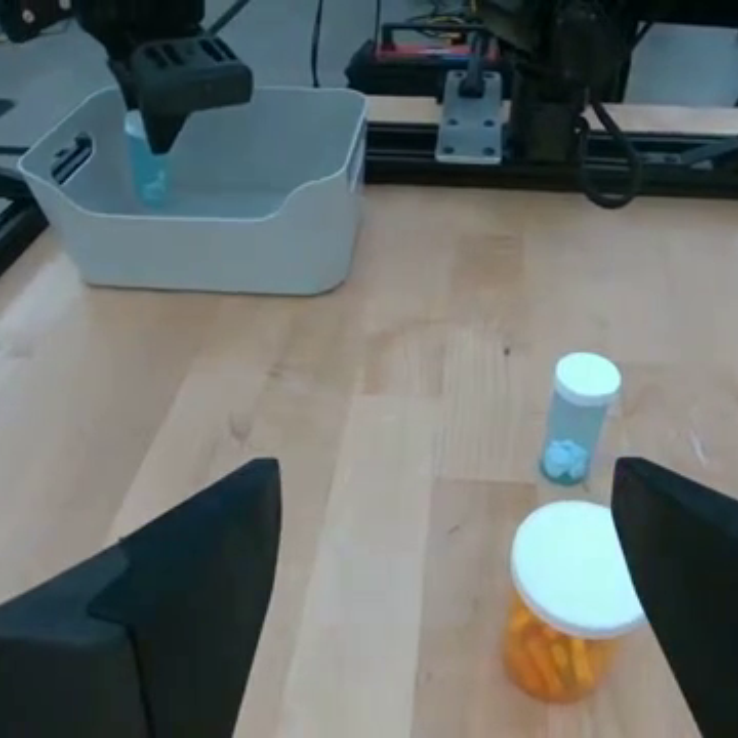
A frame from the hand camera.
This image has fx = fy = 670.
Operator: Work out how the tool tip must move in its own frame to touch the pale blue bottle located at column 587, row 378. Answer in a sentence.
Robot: Move the gripper 7.0 centimeters right, 3.8 centimeters down and 15.9 centimeters forward.
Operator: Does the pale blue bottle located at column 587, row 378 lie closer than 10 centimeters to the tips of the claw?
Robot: Nope.
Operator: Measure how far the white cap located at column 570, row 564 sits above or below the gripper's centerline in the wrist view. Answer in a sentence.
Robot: The white cap located at column 570, row 564 is 6.9 centimeters down.
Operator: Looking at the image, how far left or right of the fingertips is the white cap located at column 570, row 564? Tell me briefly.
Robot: Estimate: 4.5 centimeters right.
